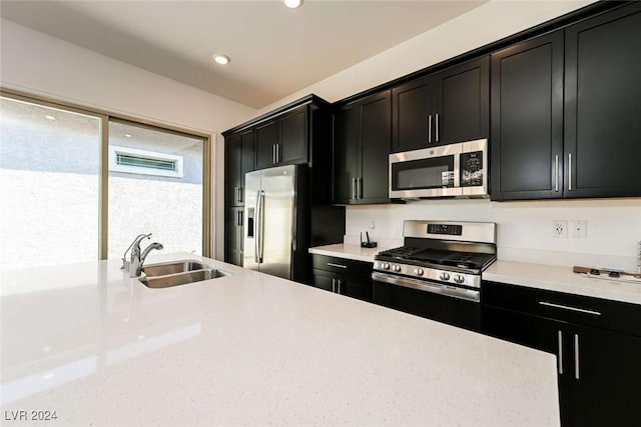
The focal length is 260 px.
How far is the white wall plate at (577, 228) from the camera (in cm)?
169.4
